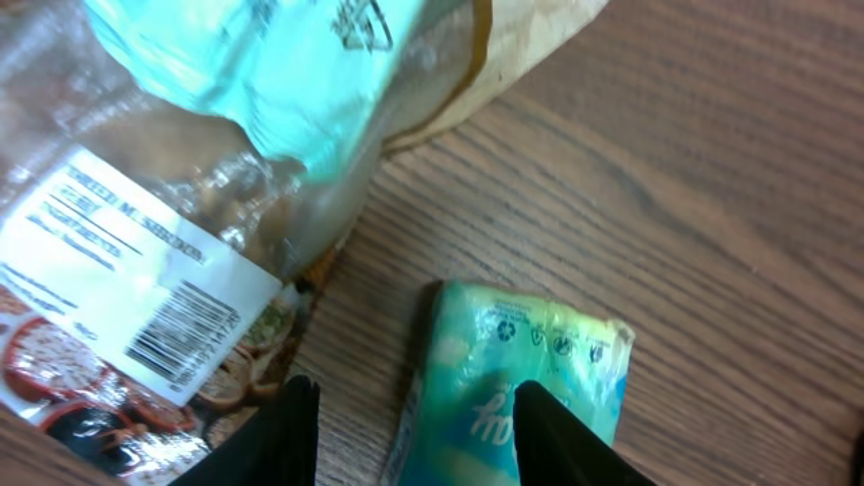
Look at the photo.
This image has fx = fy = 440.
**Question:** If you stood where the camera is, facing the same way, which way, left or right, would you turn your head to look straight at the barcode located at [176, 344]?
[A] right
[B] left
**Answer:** [B]

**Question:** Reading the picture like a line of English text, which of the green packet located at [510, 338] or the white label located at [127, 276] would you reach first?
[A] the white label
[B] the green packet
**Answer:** [A]

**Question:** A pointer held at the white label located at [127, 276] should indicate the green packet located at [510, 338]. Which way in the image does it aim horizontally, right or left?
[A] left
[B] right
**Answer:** [B]

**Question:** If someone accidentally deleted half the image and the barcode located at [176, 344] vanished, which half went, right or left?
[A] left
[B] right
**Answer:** [A]

